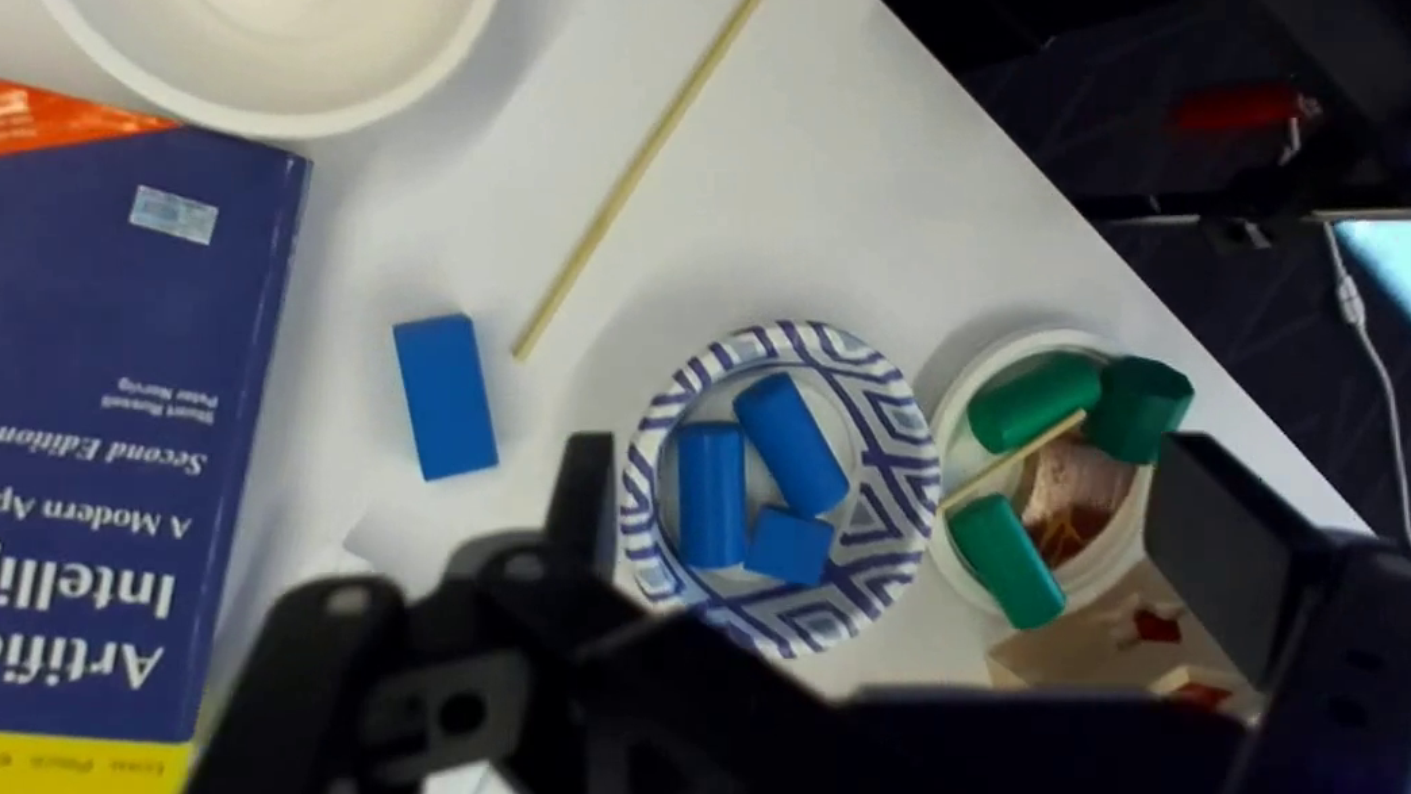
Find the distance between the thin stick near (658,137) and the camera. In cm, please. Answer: 43.9 centimetres.
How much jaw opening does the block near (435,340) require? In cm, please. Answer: 3.1 centimetres.
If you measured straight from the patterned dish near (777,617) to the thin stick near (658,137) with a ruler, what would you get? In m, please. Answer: 0.228 metres.
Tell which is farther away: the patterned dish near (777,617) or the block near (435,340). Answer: The patterned dish.
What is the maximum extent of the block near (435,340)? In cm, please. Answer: 6.4 centimetres.
